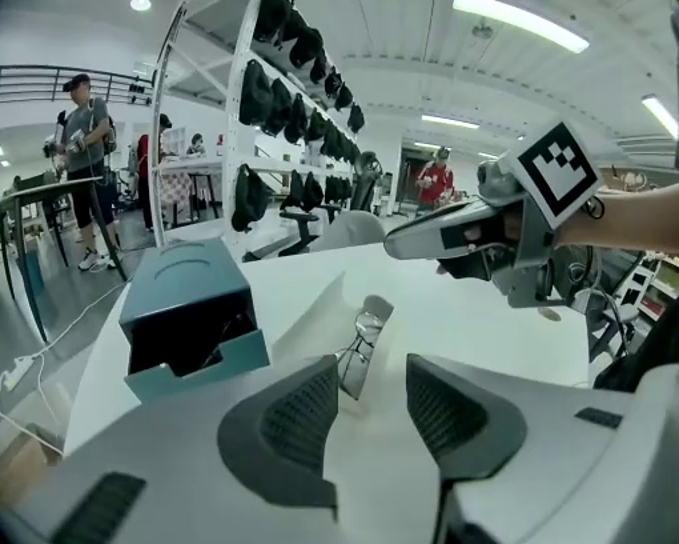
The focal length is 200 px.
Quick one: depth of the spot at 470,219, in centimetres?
13.8 centimetres
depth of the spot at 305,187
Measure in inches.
48.4 inches
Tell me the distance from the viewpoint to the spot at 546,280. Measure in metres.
0.129 metres
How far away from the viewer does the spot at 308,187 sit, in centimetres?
122.9 centimetres
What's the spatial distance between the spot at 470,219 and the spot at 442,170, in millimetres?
2813 millimetres
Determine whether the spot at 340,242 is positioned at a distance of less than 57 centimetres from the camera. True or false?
False
